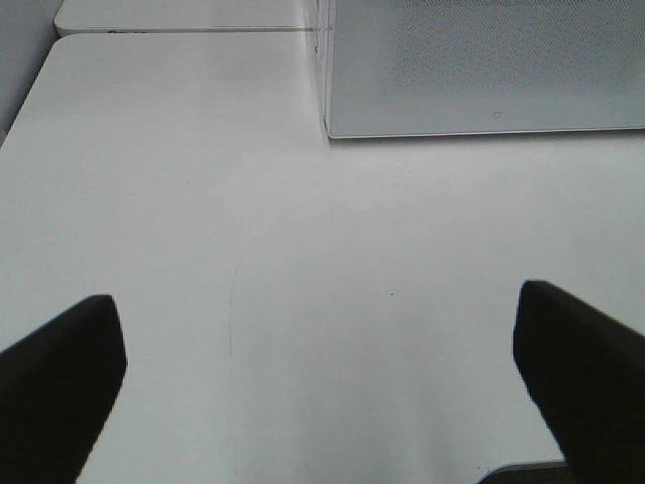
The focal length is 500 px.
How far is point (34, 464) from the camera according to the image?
87 mm

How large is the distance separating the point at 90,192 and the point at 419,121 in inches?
13.49

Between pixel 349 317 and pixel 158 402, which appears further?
pixel 349 317

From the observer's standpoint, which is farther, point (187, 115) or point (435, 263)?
point (187, 115)

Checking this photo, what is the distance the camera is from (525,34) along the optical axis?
0.465 meters

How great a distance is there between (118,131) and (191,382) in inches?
12.33

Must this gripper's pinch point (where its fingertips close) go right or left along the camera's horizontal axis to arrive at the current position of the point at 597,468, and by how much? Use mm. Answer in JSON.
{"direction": "right", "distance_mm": 51}

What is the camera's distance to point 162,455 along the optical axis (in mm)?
337

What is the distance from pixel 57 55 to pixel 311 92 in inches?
13.20

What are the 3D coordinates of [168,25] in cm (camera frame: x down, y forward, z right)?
(-27.2, 70.3, -21.3)

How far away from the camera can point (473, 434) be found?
350 mm

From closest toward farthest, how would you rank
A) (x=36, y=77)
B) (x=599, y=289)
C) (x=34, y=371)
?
(x=34, y=371)
(x=599, y=289)
(x=36, y=77)

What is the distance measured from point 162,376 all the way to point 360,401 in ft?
0.483

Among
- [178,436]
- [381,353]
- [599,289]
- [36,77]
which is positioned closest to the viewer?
[178,436]

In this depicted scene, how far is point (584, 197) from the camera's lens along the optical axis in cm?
50.1

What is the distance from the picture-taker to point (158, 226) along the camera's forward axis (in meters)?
0.467

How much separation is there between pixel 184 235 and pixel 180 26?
379 mm

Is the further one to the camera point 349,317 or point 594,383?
point 349,317

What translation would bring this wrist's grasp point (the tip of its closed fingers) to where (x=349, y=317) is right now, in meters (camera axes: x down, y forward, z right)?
(0.048, 0.287, 0.023)

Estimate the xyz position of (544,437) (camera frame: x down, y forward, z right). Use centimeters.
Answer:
(15.1, 35.0, 15.6)

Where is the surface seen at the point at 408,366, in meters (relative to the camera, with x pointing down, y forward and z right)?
(0.112, 0.381, 0.067)

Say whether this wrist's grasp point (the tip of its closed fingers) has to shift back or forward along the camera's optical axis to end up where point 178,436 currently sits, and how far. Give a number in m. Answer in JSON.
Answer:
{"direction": "forward", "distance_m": 0.225}

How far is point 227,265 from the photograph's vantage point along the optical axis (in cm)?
43.9

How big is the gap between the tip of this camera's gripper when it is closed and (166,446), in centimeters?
27.3

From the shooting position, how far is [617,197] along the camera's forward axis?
1.648ft

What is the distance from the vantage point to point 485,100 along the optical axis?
516 millimetres

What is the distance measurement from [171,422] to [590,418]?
317mm
